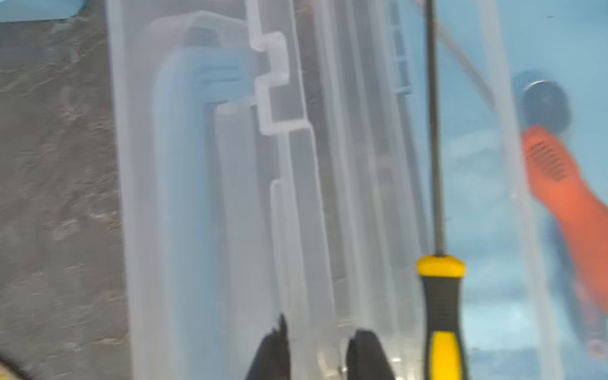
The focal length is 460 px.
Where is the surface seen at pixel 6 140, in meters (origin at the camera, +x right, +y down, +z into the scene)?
(-0.248, -0.040, 0.378)

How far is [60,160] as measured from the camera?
1.202 ft

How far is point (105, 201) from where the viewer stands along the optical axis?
14.09 inches

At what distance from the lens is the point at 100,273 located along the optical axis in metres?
0.36

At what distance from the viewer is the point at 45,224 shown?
37.2cm

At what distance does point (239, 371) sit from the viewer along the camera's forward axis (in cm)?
16.8

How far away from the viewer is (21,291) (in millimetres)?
380

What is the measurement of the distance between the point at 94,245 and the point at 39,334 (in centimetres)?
7.9

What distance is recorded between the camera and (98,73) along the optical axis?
0.35 m

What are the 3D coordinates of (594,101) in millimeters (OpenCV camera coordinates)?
(145, -42, 224)

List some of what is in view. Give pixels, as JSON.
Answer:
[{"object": "orange-handled ratchet", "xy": [603, 250]}, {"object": "yellow-black screwdriver", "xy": [445, 357]}]

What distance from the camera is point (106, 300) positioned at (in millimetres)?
361

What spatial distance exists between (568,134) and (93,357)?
34.9cm
